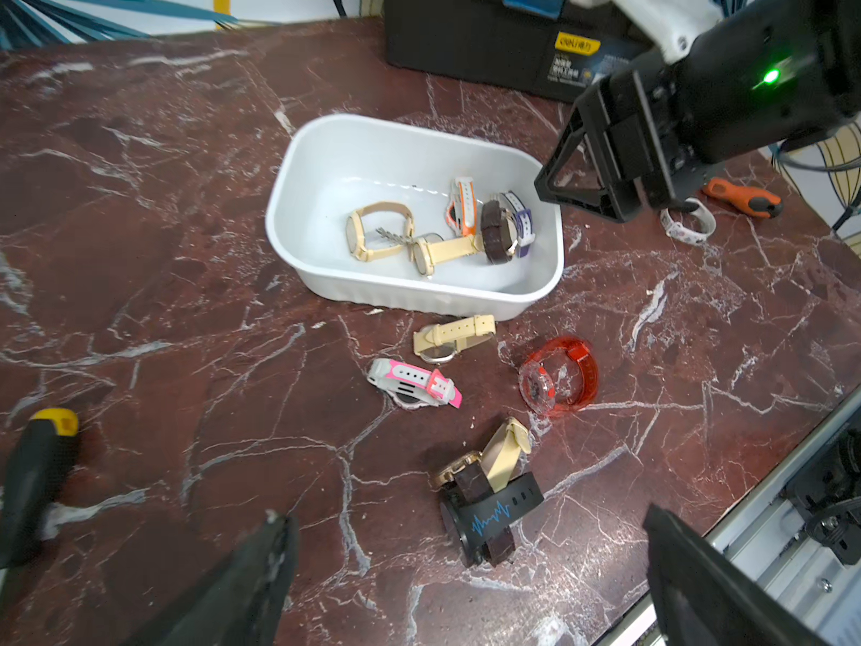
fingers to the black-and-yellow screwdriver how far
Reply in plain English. Straight-line range from the fingertips to the black-and-yellow screwdriver: 30 centimeters.
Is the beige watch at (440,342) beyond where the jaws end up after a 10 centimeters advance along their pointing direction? Yes
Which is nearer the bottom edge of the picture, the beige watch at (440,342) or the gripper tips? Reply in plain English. The gripper tips are closer to the bottom edge than the beige watch at (440,342).
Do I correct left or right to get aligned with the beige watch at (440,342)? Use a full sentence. To grasp the beige watch at (440,342), the jaws have to slide left.
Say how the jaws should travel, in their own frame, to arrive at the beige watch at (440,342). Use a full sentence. Measured from the fingertips in the gripper's frame, the beige watch at (440,342) lies 2 centimeters left, 6 centimeters down and 20 centimeters forward.
